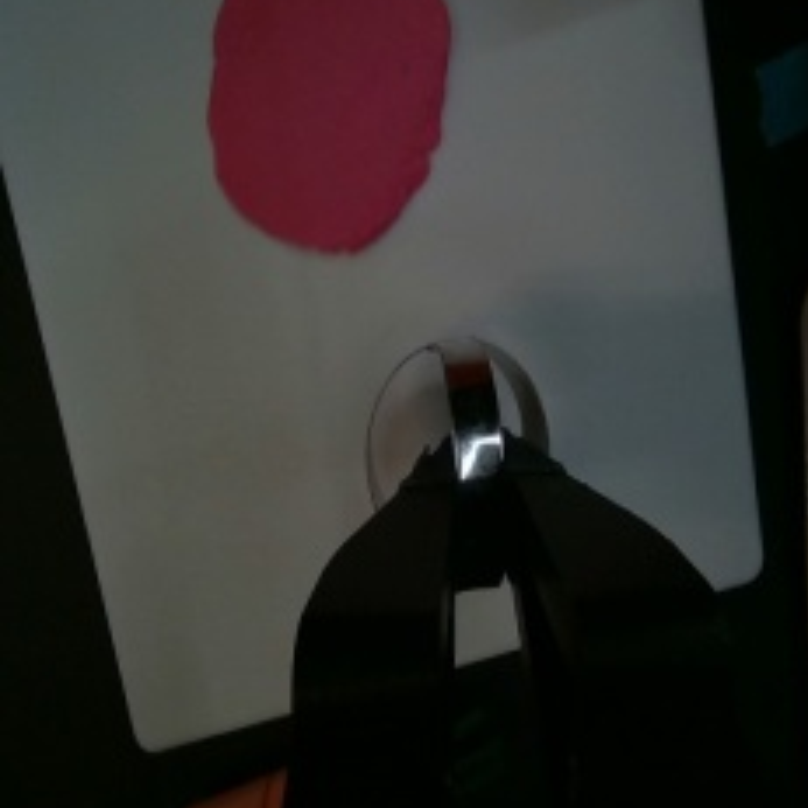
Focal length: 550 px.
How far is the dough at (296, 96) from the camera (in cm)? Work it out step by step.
True size ≈ 8.9 cm
Edges: (210, 89), (443, 108)
Apparent size = √((443 − 210)² + (108 − 89)²) = 234 px
Depth = focal length × true size / apparent size = 550 × 8.9 / 234 = 20.9 cm
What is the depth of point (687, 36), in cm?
21.4
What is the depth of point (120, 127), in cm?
20.8
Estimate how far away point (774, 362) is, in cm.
22.9
